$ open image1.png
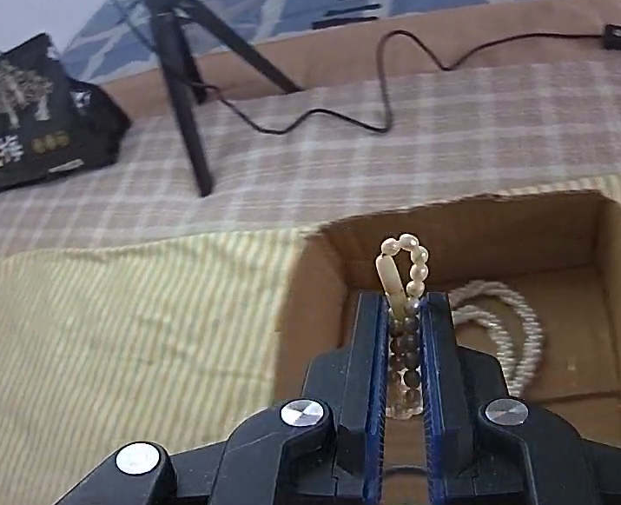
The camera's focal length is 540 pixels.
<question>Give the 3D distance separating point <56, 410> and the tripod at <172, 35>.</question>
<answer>11.8 inches.</answer>
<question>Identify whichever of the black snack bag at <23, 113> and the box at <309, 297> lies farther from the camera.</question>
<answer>The black snack bag.</answer>
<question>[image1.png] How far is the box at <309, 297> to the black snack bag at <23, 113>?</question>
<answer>15.8 inches.</answer>
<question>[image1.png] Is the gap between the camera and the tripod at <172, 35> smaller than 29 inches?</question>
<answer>Yes.</answer>
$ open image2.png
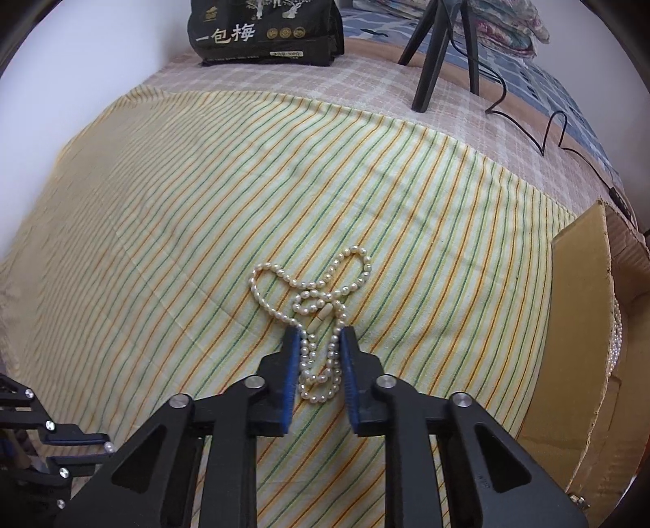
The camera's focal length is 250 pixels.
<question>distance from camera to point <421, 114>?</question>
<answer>7.5 inches.</answer>
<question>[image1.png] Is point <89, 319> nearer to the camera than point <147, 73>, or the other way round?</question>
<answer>Point <89, 319>.</answer>
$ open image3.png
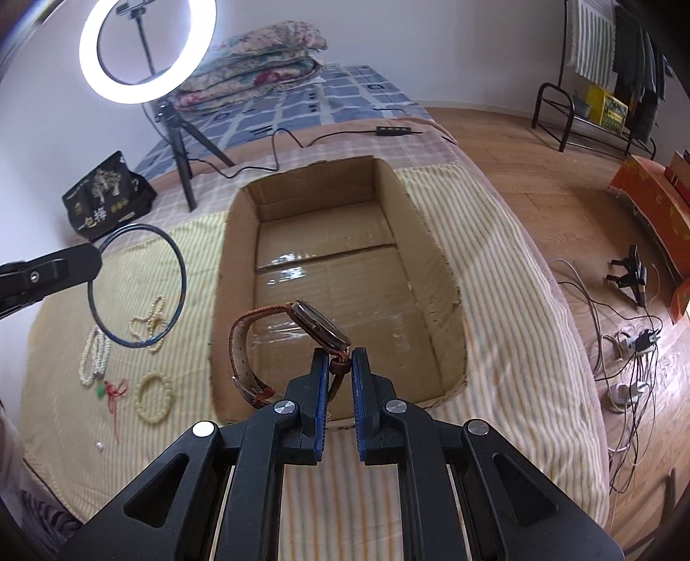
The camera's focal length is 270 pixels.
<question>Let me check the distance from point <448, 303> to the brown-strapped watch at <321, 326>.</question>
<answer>4.3 inches.</answer>
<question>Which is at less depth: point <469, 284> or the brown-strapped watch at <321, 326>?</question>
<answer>The brown-strapped watch at <321, 326>.</answer>
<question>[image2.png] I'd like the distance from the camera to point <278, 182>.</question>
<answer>6.1 inches.</answer>
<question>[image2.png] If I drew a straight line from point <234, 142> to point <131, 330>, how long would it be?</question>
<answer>6.2 inches.</answer>
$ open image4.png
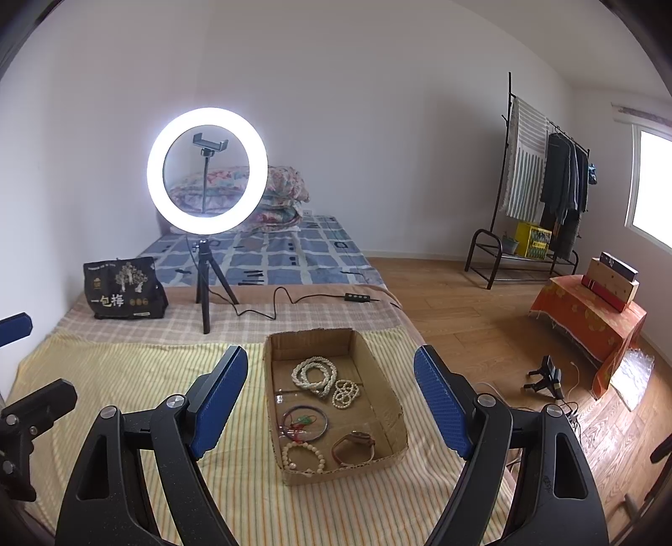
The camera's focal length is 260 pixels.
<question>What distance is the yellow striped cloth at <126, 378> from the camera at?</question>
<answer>13.5 inches.</answer>
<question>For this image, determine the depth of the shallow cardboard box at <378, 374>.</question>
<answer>15.0 inches.</answer>
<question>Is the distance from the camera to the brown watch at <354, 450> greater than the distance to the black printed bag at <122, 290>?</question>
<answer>No.</answer>
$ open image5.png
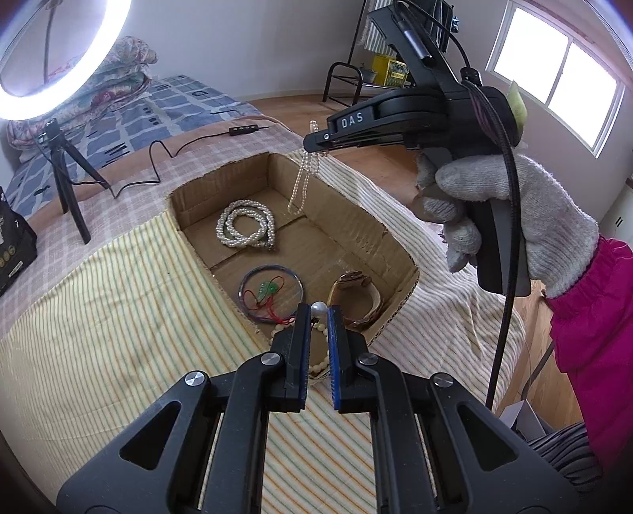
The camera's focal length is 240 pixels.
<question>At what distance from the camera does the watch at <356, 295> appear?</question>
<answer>10.3 inches.</answer>
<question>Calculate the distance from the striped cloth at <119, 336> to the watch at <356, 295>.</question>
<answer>10.6 inches.</answer>
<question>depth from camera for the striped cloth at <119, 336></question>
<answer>7.2 inches.</answer>
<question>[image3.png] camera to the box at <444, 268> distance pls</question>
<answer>7.2 inches.</answer>
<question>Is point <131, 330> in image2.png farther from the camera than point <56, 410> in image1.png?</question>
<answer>No.</answer>
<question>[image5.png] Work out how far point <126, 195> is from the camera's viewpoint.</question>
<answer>12.2 inches.</answer>
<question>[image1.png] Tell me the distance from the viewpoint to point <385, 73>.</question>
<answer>17.6 inches.</answer>
